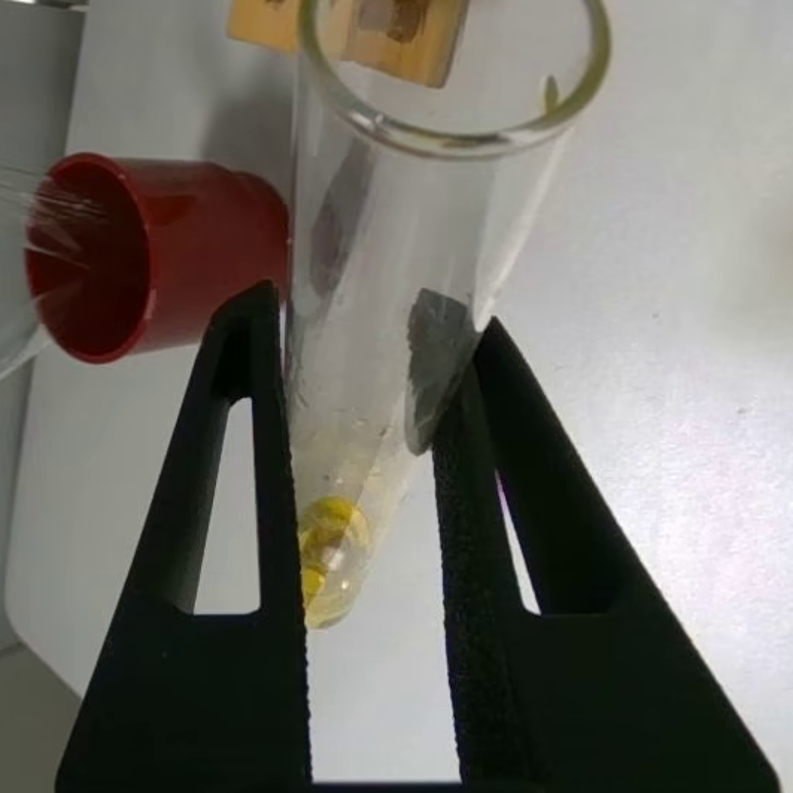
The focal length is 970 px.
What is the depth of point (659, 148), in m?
0.31
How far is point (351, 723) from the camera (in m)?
0.44
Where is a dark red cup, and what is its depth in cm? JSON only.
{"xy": [157, 234], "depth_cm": 35.2}
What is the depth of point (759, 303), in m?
0.30
